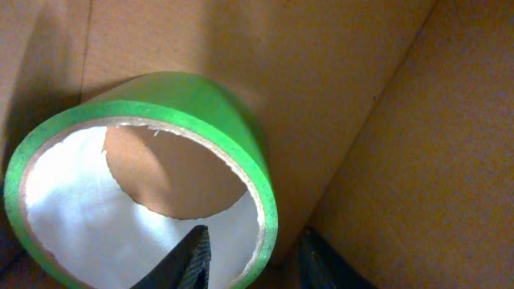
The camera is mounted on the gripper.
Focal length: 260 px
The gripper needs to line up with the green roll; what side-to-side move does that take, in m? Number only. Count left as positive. 0.026
